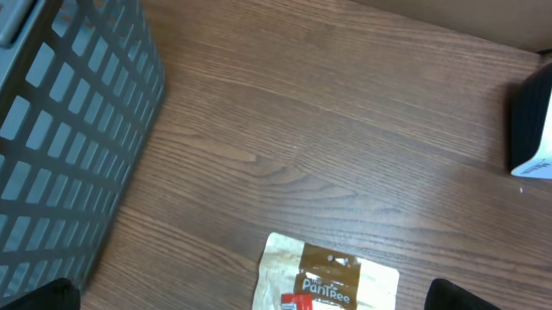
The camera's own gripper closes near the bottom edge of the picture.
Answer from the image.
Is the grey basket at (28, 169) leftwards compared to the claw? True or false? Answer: True.
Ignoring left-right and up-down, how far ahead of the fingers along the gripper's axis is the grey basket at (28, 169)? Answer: 126 mm.
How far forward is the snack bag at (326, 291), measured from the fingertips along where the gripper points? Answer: 200 mm.
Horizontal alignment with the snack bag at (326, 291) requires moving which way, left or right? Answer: Right.
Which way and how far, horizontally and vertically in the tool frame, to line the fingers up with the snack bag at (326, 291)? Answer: 89 mm to the right, 195 mm down.
